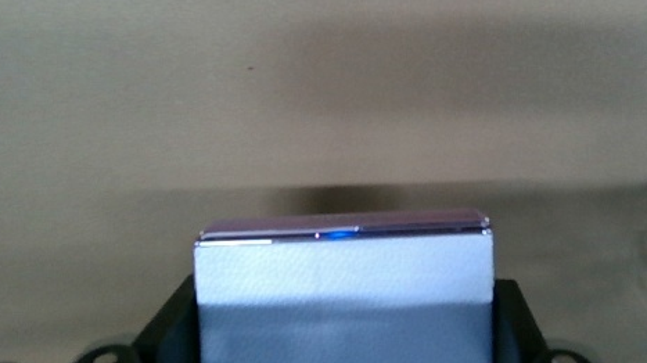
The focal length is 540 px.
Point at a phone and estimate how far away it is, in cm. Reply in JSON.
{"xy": [344, 322], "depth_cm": 13.4}
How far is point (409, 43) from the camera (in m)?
0.176
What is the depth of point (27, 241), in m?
0.182
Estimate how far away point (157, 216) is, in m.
0.183
